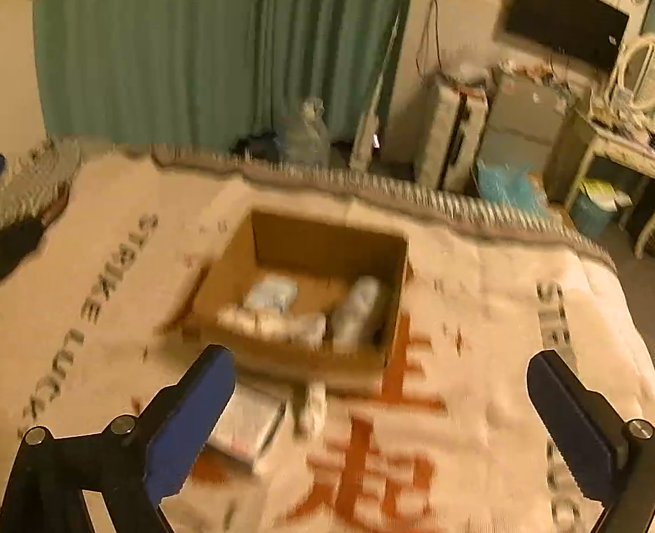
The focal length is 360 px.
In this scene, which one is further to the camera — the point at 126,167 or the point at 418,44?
the point at 418,44

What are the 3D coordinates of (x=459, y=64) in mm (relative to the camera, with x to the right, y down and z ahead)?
(639, -1021, 1533)

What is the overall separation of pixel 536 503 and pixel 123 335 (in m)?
0.58

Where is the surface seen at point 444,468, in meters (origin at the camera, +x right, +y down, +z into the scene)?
(0.124, 0.235, 0.353)

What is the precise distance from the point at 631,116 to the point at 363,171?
5.605ft

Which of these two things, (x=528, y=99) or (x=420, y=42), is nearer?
(x=528, y=99)

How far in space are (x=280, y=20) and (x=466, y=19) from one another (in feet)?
3.61

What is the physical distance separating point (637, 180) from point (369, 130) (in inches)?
71.42

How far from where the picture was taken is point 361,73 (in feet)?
6.48

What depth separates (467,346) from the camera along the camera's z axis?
47.2 cm

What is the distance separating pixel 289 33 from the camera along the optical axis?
1.88 metres

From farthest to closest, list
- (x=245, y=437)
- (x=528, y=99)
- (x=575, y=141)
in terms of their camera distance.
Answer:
1. (x=575, y=141)
2. (x=528, y=99)
3. (x=245, y=437)

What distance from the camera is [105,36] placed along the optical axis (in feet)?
2.85

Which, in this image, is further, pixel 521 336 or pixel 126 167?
pixel 126 167

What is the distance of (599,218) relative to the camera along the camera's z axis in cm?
161.8

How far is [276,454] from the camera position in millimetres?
357

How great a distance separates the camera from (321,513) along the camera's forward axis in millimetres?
307

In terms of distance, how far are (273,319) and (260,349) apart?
0.08m

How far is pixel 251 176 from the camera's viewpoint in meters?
0.70

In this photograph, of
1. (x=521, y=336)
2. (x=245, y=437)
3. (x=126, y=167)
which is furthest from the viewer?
(x=126, y=167)

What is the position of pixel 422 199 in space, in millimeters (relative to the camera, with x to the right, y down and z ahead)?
(188, -134, 694)

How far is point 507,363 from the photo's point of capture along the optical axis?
443 millimetres

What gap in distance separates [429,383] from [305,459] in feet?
0.61
